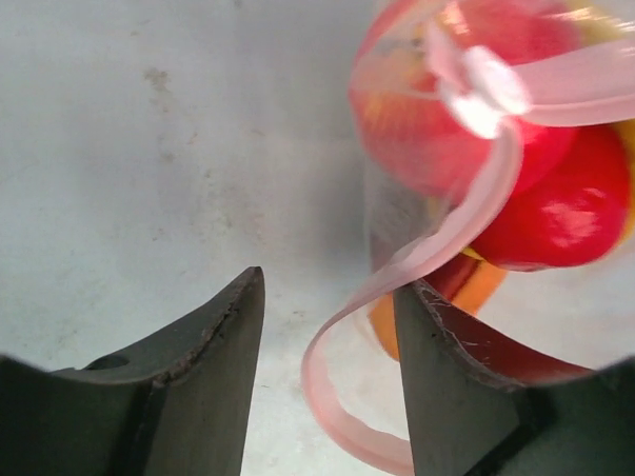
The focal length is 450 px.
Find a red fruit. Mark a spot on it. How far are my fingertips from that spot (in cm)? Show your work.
Where the fingertips would meet: pixel (328, 278), depth ≈ 14.9 cm
Red fruit: pixel (557, 225), depth ≈ 17.7 cm
Ahead = object depth − fingertip depth = 17.7 − 14.9 = 2.8 cm
Right of the fingertips ≈ 8.9 cm
Down from the fingertips ≈ -1.7 cm
Total distance = √(ahead² + right² + down²) = √(2.8² + 8.9² + (-1.7)²) = 9.5 cm
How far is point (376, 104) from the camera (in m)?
0.142
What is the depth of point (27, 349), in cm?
17.4
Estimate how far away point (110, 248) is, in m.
0.196
